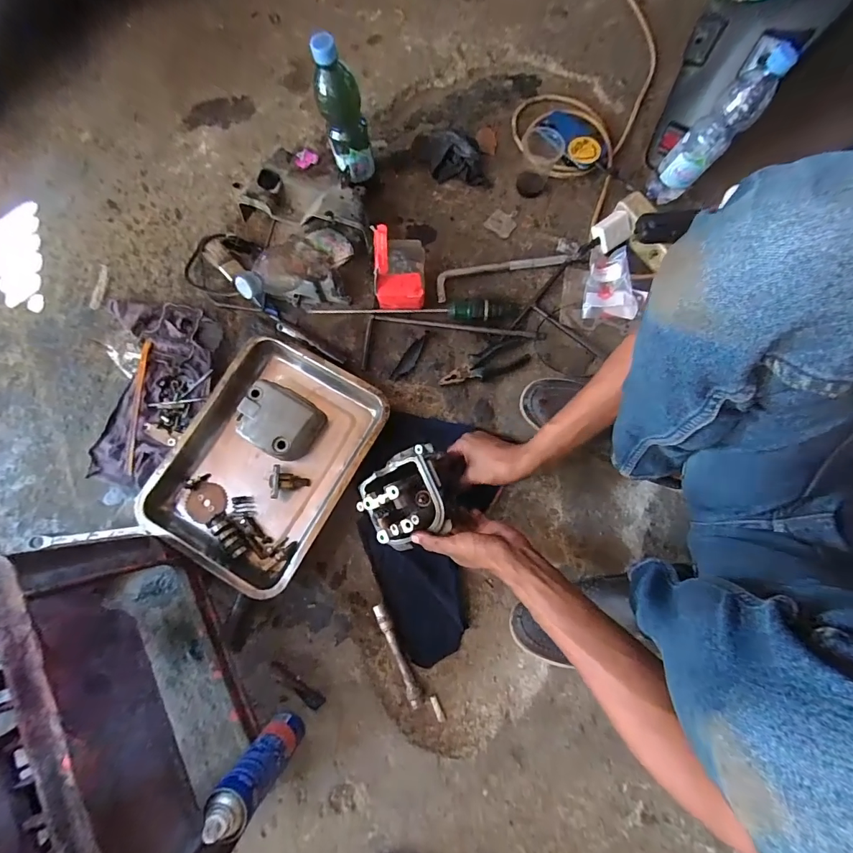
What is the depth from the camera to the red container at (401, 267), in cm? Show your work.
Opposite edges: (386, 225), (386, 309)
Real size across the line of sight ≈ 13.4 cm
Size in the image = 309 − 225 = 84 px
Focal length ≈ 410 px
Depth = focal length × real size ÷ size in the image = 410 × 13.4 ÷ 84 = 65.4 cm
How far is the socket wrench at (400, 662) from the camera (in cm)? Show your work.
Opposite edges: (378, 604), (418, 707)
Real size across the line of sight ≈ 16.4 cm
Size in the image = √((418 − 378)² + (707 − 604)²) = 110 px
Depth = focal length × real size ÷ size in the image = 410 × 16.4 ÷ 110 = 61.1 cm
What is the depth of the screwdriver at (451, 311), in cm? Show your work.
Opposite edges: (307, 309), (518, 309)
Real size across the line of sight ≈ 35.9 cm
Size in the image = 518 − 307 = 211 px
Depth = focal length × real size ÷ size in the image = 410 × 35.9 ÷ 211 = 69.8 cm
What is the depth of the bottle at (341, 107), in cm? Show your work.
Opposite edges: (320, 30), (360, 184)
Real size across the line of sight ≈ 24.9 cm
Size in the image = √((360 − 320)² + (184 − 30)²) = 159 px
Depth = focal length × real size ÷ size in the image = 410 × 24.9 ÷ 159 = 64.2 cm
